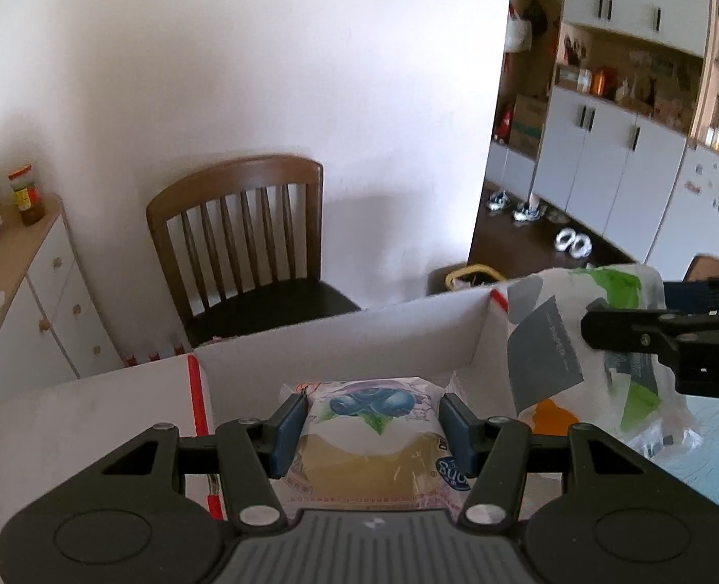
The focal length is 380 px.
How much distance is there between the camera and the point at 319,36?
0.80 metres

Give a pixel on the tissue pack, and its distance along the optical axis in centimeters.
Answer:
(573,348), 15.4 centimeters

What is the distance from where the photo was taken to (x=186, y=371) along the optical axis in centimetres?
39.2

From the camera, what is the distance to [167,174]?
0.85 metres

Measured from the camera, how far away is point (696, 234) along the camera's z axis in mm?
1402

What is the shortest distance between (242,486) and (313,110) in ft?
3.26

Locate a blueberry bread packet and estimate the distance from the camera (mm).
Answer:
(372, 441), 119 mm

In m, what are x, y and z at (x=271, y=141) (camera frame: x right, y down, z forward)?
(-0.227, -0.387, 0.920)

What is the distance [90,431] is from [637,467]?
442 millimetres

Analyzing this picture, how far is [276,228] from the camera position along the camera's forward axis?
101.6 centimetres

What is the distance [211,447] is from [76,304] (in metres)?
0.94

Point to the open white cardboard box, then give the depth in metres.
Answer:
[336, 350], 0.325 metres

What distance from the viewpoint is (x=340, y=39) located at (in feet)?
2.69

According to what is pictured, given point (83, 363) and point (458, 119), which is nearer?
point (83, 363)

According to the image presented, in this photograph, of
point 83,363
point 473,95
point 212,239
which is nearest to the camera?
point 83,363

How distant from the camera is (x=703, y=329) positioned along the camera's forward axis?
9.1 centimetres

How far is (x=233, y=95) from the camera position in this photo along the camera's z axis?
2.649 feet

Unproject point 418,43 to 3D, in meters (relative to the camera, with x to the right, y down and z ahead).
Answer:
(0.157, -0.689, 0.897)

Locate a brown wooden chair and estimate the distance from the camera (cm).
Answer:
(243, 240), 98.9 cm

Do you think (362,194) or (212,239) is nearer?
(212,239)

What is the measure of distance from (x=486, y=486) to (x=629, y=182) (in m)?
2.35
